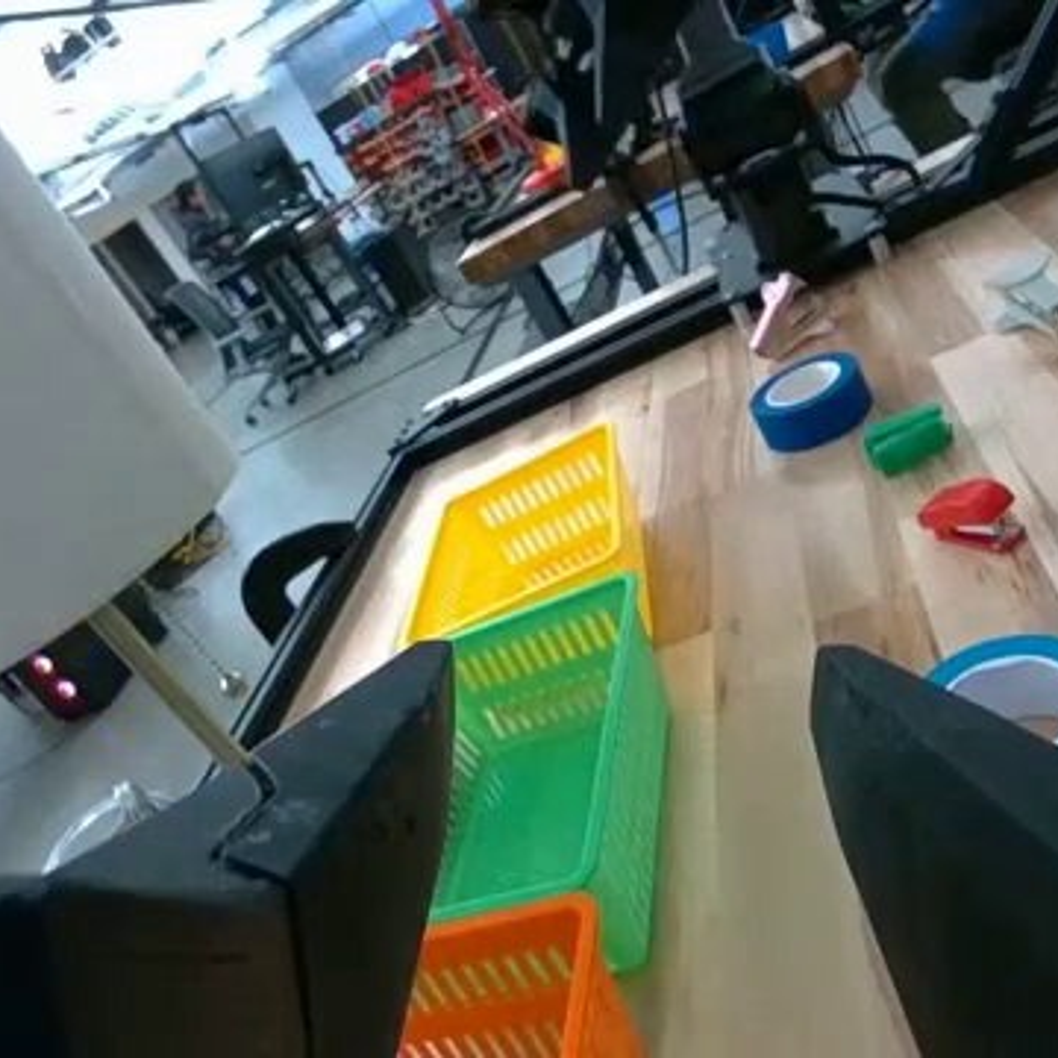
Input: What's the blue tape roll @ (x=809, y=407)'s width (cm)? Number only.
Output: 6.0
